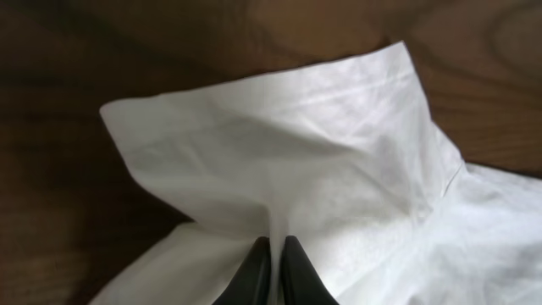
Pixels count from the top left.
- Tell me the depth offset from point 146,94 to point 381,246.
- 3.9 cm
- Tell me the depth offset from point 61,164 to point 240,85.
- 2.8 cm
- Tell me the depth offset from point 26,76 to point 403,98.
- 6.7 cm
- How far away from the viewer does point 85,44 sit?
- 12.1 cm
